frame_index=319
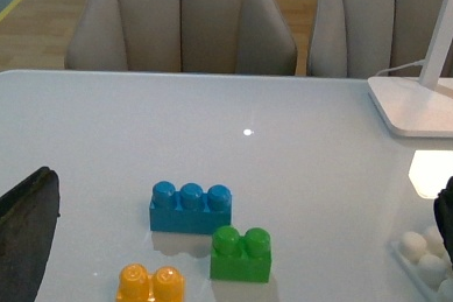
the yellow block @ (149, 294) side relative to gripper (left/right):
left
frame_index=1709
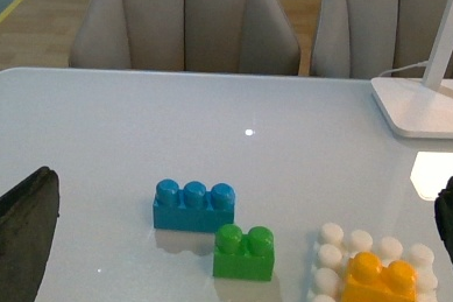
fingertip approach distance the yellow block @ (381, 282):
21.5 cm
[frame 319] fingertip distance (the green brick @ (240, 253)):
39.9 cm
